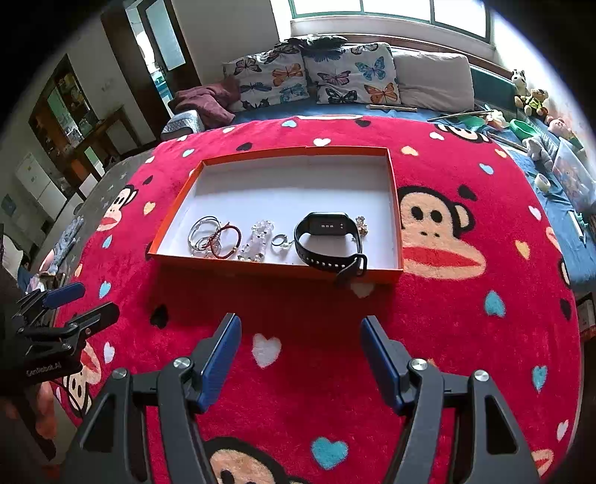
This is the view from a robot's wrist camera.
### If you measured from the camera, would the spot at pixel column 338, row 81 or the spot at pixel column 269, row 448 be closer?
the spot at pixel column 269, row 448

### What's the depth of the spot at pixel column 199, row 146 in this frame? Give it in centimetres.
approx. 43.8 cm

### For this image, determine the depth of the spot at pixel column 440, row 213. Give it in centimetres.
approx. 24.1 cm

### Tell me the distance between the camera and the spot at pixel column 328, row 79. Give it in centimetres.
approx. 114.4 cm

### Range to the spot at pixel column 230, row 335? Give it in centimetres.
approx. 9.6 cm

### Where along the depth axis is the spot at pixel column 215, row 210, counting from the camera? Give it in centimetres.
approx. 30.3 cm

